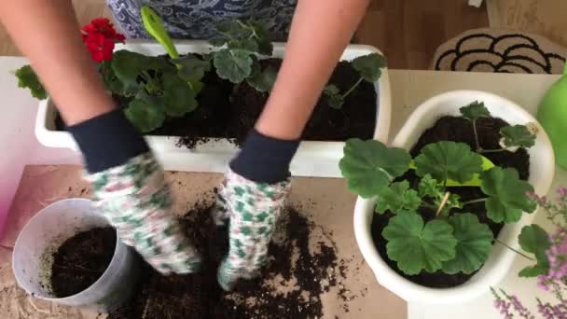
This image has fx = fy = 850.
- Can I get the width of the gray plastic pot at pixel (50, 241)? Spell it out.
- seventeen centimetres
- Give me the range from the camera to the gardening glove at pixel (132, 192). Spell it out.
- one hundred two centimetres
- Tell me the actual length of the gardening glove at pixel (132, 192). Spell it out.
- twenty-one centimetres
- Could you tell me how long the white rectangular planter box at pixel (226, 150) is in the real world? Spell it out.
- fifty centimetres
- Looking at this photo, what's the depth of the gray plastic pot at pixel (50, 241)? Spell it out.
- one hundred fifteen centimetres
